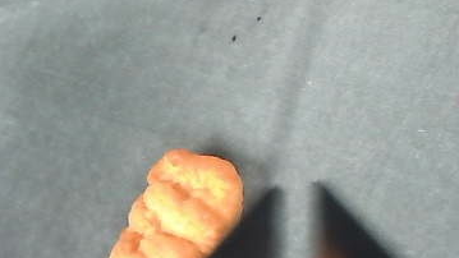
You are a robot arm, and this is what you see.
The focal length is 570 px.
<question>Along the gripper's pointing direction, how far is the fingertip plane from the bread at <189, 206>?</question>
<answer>roughly 15.2 cm</answer>
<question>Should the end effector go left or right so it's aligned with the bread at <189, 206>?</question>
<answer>left</answer>
